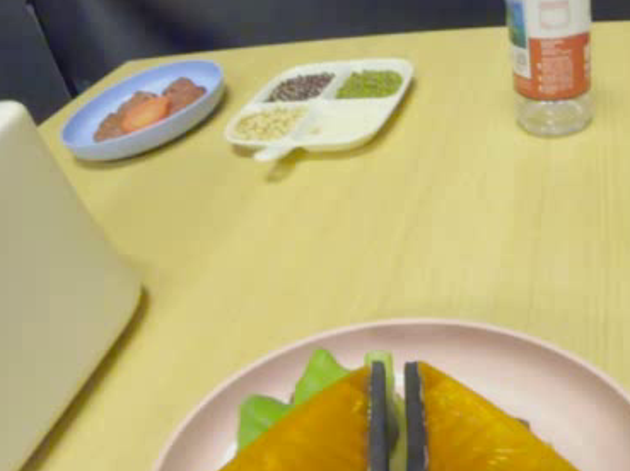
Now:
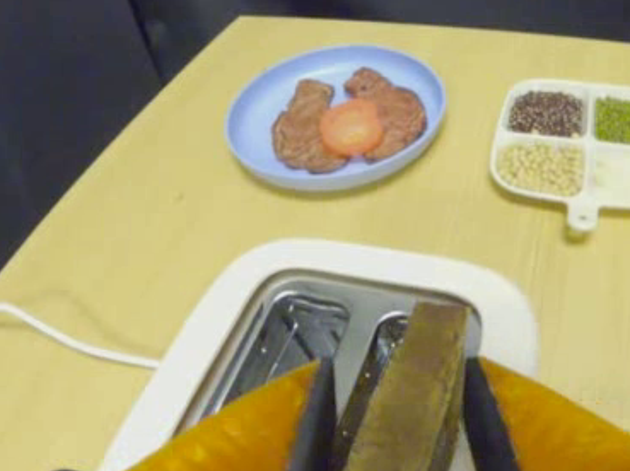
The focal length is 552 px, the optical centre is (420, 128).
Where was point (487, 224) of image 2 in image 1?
[210, 172]
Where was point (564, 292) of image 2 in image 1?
[236, 223]
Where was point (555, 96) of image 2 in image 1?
[317, 75]
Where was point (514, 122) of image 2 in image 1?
[268, 96]
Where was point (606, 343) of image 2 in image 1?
[251, 256]
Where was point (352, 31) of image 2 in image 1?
[202, 57]
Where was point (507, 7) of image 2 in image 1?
[341, 24]
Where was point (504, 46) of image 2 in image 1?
[308, 49]
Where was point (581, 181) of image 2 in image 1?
[291, 130]
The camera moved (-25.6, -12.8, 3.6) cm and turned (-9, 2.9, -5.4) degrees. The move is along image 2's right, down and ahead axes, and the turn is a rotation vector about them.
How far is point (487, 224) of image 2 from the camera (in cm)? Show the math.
Same point in image 1: (210, 172)
Lens distortion: too large to triangulate
Depth ≈ 41.0 cm
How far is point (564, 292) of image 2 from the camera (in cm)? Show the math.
Same point in image 1: (236, 223)
Lens distortion: too large to triangulate
Depth ≈ 35.2 cm
